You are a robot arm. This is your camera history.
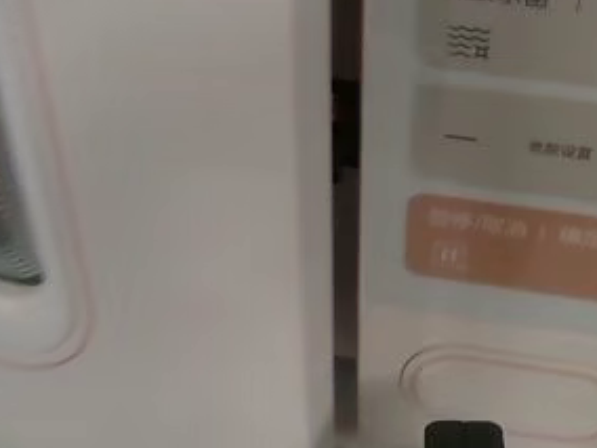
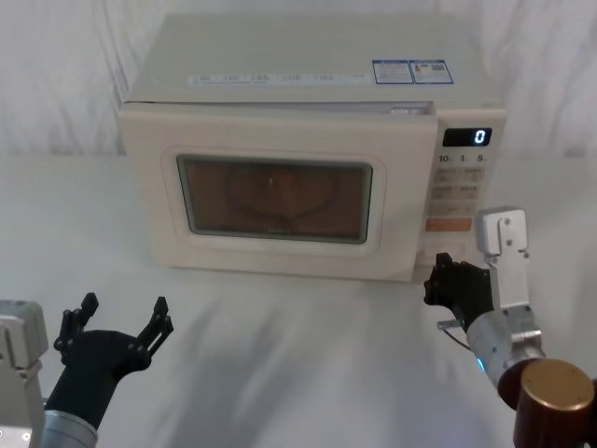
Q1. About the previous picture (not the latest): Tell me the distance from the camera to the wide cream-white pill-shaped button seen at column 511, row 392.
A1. That's 8.0 in.

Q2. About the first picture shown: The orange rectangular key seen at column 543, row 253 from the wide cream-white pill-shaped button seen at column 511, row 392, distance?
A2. Approximately 1.8 in.

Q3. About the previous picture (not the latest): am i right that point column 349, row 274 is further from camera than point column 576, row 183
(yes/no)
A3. Yes

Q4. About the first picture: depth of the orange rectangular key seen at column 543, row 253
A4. Somewhere near 6.9 in.

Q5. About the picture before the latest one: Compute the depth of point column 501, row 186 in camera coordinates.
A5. Roughly 6.6 in.

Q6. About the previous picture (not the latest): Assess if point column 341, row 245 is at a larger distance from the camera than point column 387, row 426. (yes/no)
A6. No

